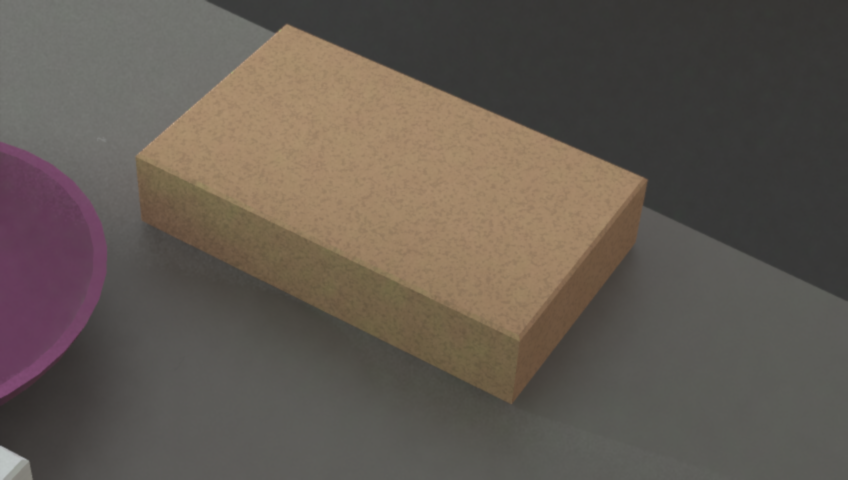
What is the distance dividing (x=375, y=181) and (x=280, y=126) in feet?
0.098

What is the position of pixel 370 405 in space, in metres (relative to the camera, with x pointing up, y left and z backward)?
(-0.037, 0.012, -0.379)

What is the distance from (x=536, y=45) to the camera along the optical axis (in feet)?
6.548

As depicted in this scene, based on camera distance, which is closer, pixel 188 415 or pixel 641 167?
pixel 188 415

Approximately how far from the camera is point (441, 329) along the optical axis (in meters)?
0.377

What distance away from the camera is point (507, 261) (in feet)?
1.249

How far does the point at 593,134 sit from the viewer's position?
6.188 feet

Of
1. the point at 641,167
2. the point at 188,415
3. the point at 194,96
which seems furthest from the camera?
the point at 641,167

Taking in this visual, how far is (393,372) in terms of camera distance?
38.6 cm

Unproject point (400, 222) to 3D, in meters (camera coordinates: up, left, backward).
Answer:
(0.004, 0.005, -0.388)

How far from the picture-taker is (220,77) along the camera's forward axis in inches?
18.03

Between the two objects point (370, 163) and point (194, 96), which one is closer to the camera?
point (370, 163)

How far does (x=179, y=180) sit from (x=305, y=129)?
0.034m

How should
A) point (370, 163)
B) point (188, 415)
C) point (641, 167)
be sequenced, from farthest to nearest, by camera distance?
point (641, 167)
point (370, 163)
point (188, 415)

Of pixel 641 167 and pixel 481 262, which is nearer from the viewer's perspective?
pixel 481 262

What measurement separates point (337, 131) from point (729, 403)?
0.114 m

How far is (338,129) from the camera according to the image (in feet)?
1.346

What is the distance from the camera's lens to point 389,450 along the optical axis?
0.370 meters

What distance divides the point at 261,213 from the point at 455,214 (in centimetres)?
4.5

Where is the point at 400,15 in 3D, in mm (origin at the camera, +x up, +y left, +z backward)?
(270, 28, -2025)

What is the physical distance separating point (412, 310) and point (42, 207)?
0.092 meters

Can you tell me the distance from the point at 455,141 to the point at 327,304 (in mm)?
51

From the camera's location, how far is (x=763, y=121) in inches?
75.45
